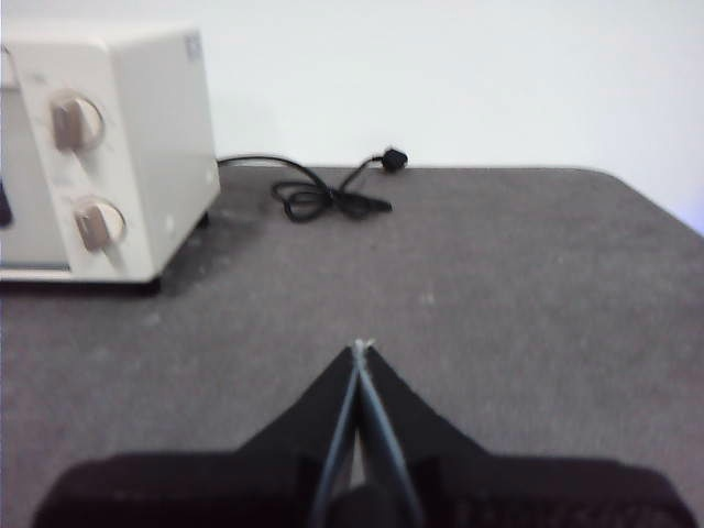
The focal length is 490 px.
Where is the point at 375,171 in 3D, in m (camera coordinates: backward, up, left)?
(-0.744, 0.138, -0.022)

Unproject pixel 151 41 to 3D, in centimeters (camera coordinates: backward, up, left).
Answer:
(-38.3, 17.0, 16.1)

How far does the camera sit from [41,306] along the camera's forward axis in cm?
40.3

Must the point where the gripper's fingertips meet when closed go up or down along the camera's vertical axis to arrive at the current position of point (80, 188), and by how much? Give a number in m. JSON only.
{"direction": "up", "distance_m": 0.078}

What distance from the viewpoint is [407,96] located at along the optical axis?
2.360ft

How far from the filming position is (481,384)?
338 mm

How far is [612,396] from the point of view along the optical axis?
1.086 feet

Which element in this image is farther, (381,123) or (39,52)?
(381,123)

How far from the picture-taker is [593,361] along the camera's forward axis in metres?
0.363

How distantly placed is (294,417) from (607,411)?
29.3 centimetres

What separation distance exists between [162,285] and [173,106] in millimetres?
155

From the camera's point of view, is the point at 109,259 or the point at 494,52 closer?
the point at 109,259

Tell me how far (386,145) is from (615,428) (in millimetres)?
541

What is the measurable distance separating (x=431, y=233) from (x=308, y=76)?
1.031ft

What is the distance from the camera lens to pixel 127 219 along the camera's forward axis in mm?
369

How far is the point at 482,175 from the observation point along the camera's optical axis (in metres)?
0.732

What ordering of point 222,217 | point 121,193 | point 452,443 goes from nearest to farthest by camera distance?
1. point 452,443
2. point 121,193
3. point 222,217

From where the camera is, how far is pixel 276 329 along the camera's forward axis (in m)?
0.386

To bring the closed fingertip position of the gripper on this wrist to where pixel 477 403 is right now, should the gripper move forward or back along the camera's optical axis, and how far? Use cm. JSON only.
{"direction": "forward", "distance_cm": 18.9}

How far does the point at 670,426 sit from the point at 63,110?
0.432 meters

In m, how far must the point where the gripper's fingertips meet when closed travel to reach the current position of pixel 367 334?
0.252

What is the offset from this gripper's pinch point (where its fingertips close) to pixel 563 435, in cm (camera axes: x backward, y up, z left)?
(-16.8, -7.9, -12.3)

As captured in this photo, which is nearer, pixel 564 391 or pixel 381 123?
pixel 564 391

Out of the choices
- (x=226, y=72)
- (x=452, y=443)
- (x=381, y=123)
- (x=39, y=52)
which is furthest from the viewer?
(x=381, y=123)

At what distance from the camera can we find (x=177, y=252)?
0.494m

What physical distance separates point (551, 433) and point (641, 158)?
622 mm

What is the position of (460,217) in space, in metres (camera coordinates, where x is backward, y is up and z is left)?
(-0.594, 0.054, -0.119)
